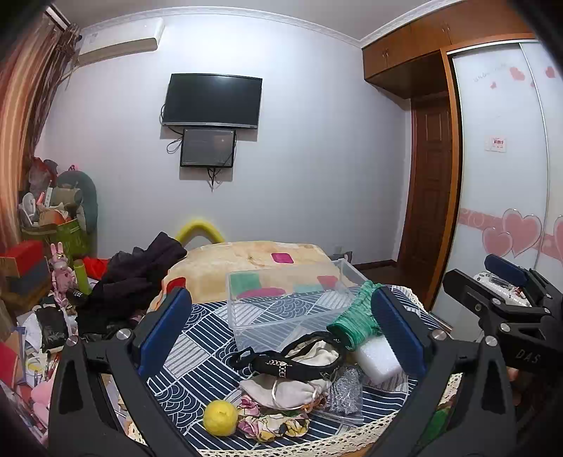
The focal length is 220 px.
distance from camera to the blue patterned cloth at pixel x=197, y=337? -> I'd say 31.5 centimeters.
Depth-wise, which is further back, the beige blanket at pixel x=253, y=260 or the black headband at pixel x=289, y=362? -> The beige blanket is the farther one.
Compute the depth of the cream pouch at pixel x=285, y=390 in camera coordinates. -> 19.5 centimeters.
Given 70 centimeters, is the spot at x=212, y=149 nearer the camera than that? -> no
Next: the spot at x=334, y=130 or the spot at x=447, y=300, which is closer to the camera? -> The spot at x=447, y=300 is in front.
please estimate depth for the spot at x=196, y=136 -> The camera is 135.9 centimeters from the spot at x=196, y=136.
Assess if the spot at x=246, y=277 is at a larger distance from the camera than the spot at x=227, y=49. -> no
